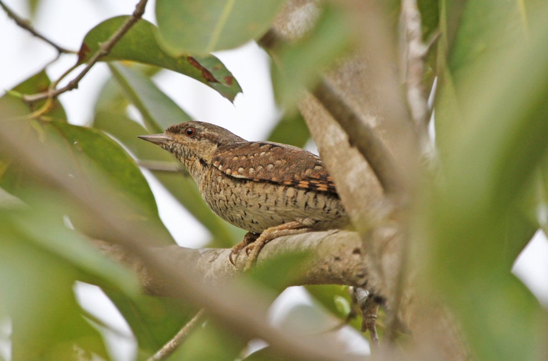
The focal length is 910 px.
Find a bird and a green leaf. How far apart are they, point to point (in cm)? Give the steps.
Bird: pixel (255, 183), depth ≈ 48.5 cm
Green leaf: pixel (155, 55), depth ≈ 47.4 cm
Difference across the image ≈ 8.4 cm
Depth difference = 48.5 − 47.4 = 1.1 cm
Total distance = √(difference across the image² + depth difference²) = √(8.4² + 1.1²) = 8.5 cm
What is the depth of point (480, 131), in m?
0.23
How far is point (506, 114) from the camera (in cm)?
23.2
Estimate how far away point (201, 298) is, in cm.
23.1
